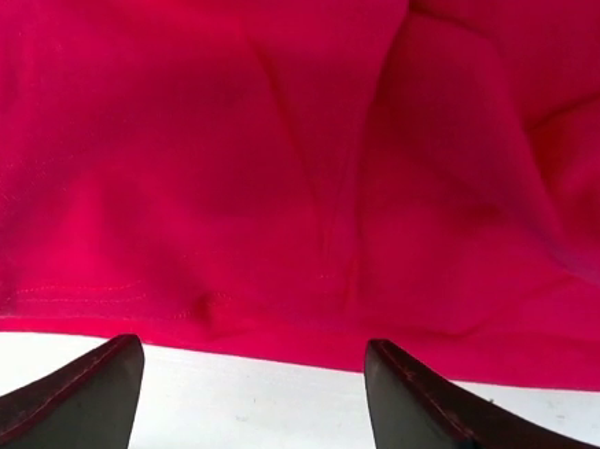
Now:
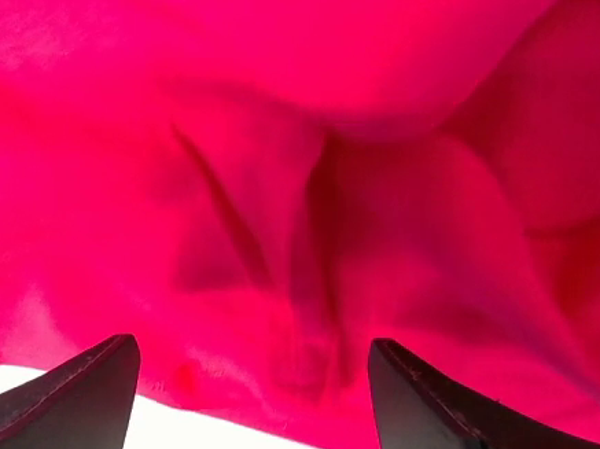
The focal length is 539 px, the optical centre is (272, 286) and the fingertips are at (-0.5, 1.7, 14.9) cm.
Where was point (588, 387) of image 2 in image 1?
[564, 258]
